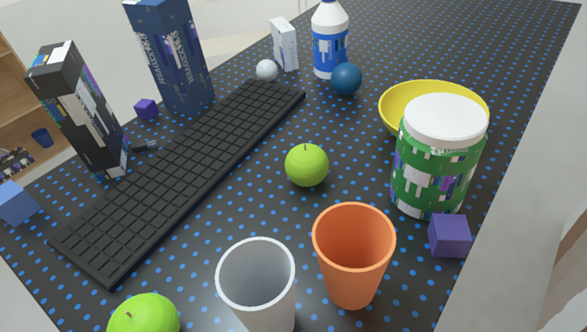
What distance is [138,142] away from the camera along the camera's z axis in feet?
1.86

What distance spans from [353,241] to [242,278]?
4.71 inches

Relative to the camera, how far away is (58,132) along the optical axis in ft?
6.13

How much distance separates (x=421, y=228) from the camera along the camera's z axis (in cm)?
41.9

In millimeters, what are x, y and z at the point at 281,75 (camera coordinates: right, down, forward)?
(-25, -184, 706)

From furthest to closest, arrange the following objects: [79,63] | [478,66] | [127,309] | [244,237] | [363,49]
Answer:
[363,49], [478,66], [79,63], [244,237], [127,309]

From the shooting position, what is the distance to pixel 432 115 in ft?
1.19

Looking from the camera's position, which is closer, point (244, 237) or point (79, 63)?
point (244, 237)

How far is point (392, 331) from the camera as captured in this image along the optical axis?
0.34 meters

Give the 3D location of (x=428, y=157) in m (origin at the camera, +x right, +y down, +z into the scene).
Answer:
(0.138, -0.009, 0.355)

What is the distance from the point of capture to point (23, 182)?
1.62 m

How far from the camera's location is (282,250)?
11.66 inches

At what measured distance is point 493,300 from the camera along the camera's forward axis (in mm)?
1043

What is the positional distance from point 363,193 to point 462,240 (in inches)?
5.45

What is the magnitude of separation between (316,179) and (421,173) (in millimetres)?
136

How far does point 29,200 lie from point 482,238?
1.26m

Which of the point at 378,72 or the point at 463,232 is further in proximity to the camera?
the point at 378,72
